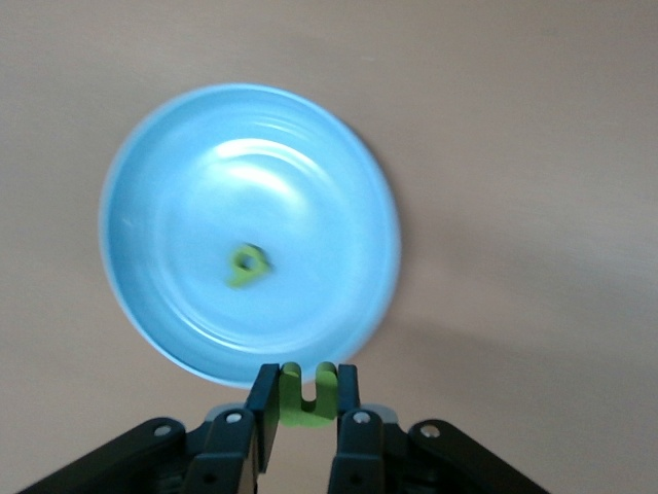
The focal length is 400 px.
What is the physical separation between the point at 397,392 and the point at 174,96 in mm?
262

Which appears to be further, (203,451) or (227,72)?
(227,72)

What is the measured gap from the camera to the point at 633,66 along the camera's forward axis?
0.23 metres

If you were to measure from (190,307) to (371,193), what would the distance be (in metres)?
0.15

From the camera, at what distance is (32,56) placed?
0.28 meters

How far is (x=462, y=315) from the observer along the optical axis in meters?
0.27

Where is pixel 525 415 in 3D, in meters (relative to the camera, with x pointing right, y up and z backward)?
(0.135, -0.115, -0.277)

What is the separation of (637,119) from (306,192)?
207 mm

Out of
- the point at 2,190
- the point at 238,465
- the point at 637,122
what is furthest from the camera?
the point at 2,190

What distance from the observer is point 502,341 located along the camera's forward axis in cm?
27.1

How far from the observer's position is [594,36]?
23.5 centimetres

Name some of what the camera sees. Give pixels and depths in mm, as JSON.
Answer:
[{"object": "yellow-green letter", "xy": [292, 408], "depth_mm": 150}]

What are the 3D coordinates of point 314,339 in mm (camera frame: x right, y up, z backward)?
(-12, -60, -273)

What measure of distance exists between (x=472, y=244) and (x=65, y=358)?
12.98 inches

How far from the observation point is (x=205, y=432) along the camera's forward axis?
0.12 metres

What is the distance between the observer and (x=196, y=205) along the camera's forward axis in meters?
0.28

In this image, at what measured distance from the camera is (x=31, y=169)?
0.985 feet

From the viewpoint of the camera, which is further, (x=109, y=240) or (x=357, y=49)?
(x=109, y=240)
